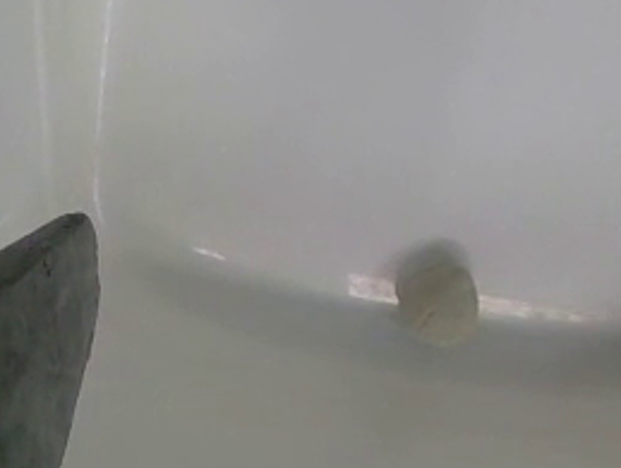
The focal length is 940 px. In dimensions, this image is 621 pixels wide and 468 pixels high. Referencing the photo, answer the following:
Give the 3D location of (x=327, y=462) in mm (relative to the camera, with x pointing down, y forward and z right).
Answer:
(75, 323, 6)

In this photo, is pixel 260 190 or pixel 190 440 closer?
pixel 190 440

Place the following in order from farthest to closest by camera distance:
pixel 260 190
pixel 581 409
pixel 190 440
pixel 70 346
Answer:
pixel 581 409 > pixel 260 190 > pixel 190 440 > pixel 70 346

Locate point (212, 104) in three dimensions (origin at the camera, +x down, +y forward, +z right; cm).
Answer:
(-4.4, 31.9, -3.3)

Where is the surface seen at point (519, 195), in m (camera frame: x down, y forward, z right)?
(-0.014, 0.332, 0.075)

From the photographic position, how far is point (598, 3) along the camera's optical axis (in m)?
0.303

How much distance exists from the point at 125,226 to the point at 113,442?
0.250ft

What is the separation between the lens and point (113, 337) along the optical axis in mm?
331

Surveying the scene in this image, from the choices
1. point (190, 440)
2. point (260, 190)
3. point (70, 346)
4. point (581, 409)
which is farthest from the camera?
point (581, 409)

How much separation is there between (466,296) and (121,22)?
0.153 m

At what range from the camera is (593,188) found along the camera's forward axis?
331 mm

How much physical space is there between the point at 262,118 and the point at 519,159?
9.1cm

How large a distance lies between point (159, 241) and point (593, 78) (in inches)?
6.42

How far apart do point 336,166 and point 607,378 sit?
0.441 ft

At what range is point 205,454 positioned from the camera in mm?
308

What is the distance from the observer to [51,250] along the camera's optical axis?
13.2 cm

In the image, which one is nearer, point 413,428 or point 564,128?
point 564,128

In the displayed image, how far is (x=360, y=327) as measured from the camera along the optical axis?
1.152 ft

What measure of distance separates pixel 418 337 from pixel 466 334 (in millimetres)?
17

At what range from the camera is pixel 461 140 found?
323 millimetres

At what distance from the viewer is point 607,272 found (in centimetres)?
34.4

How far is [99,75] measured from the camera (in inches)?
12.27

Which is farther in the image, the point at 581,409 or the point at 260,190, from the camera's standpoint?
the point at 581,409
